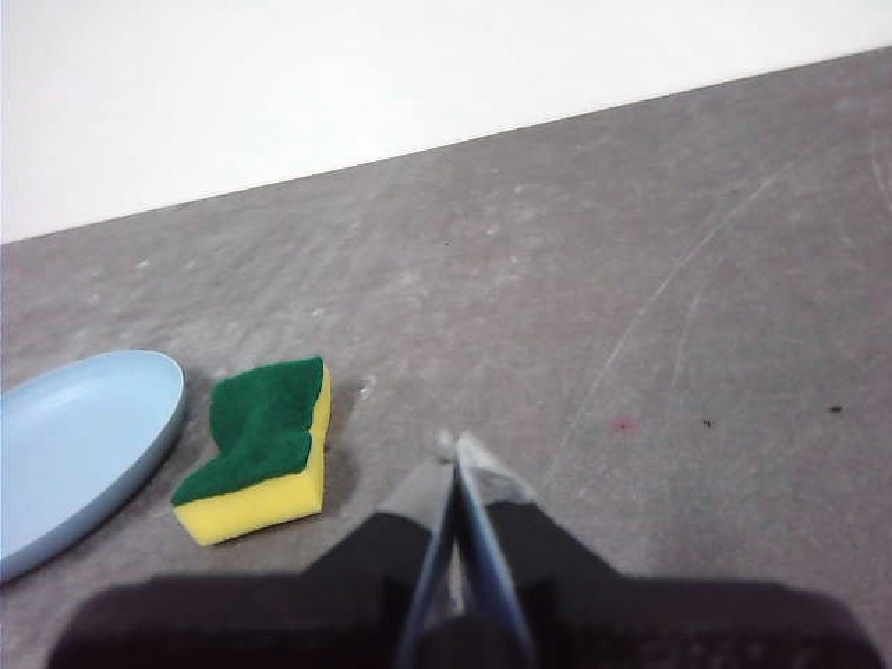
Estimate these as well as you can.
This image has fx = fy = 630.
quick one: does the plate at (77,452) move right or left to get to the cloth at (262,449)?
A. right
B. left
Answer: A.
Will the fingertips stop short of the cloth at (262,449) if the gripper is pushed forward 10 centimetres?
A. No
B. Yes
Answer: B.
